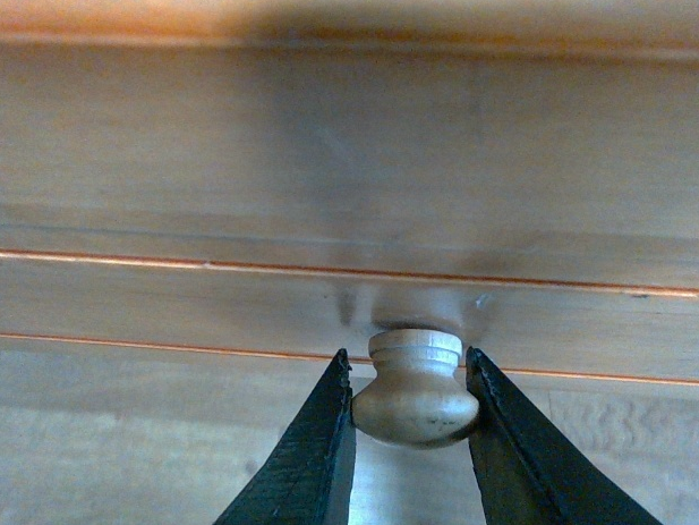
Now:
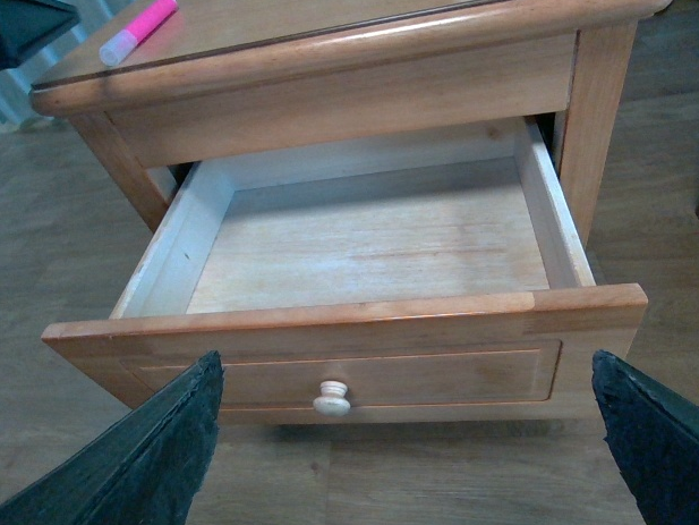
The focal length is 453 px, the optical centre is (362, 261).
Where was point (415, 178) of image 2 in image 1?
out of view
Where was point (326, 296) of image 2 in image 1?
hidden
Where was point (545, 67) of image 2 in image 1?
out of view
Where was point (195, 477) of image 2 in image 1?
on the gripper
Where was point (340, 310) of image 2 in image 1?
out of view
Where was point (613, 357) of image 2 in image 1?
on the gripper
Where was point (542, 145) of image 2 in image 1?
out of view
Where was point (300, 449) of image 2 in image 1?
[228, 438]
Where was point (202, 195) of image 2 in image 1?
out of view
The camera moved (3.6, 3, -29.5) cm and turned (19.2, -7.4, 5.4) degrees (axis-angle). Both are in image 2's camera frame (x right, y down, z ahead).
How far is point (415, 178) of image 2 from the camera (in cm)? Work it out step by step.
Same point in image 1: out of view, so can't triangulate
Estimated depth ≈ 50.5 cm
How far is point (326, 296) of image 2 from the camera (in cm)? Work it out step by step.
Same point in image 1: hidden, so can't triangulate
Estimated depth ≈ 41.6 cm
